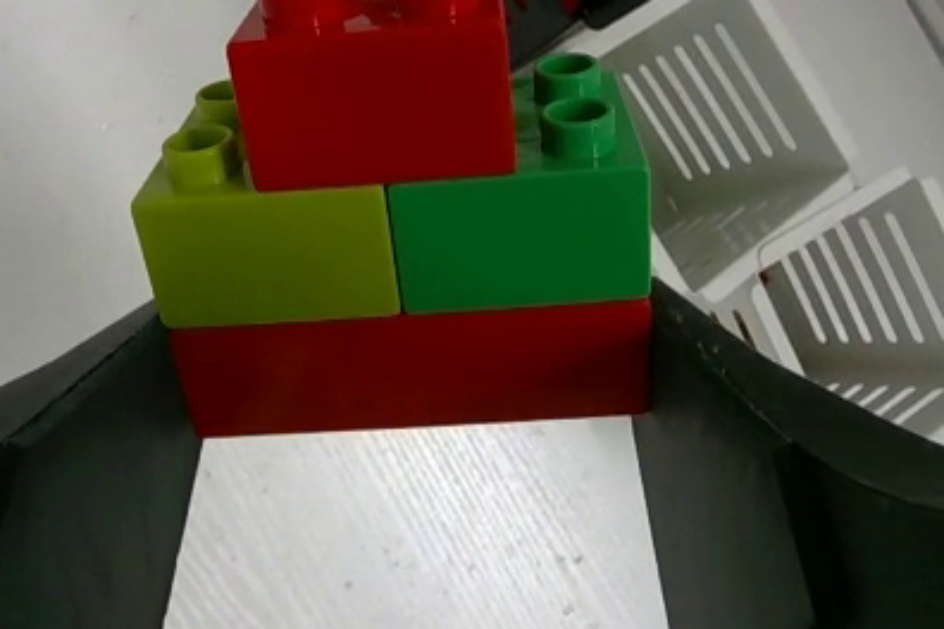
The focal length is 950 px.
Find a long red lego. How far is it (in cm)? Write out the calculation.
Position in the image: (525, 363)
Endpoints: (183, 387), (647, 355)
Apparent span = sqrt((647 - 183)**2 + (387 - 355)**2) = 465 px
Real span ~ 6.3 cm
Depth = focal length * real span / apparent span = 950 * 6.3 / 465 = 12.9 cm
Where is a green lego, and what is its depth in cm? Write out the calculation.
Position in the image: (239, 256)
Endpoints: (132, 211), (381, 193)
Apparent span = sqrt((381 - 132)**2 + (211 - 193)**2) = 250 px
Real span ~ 3.1 cm
Depth = focal length * real span / apparent span = 950 * 3.1 / 250 = 11.8 cm
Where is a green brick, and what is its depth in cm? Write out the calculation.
Position in the image: (551, 232)
Endpoints: (388, 191), (647, 174)
Apparent span = sqrt((647 - 388)**2 + (191 - 174)**2) = 260 px
Real span ~ 3.1 cm
Depth = focal length * real span / apparent span = 950 * 3.1 / 260 = 11.3 cm
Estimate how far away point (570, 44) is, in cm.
28.2
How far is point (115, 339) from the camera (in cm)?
11.7
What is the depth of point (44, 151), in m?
0.325
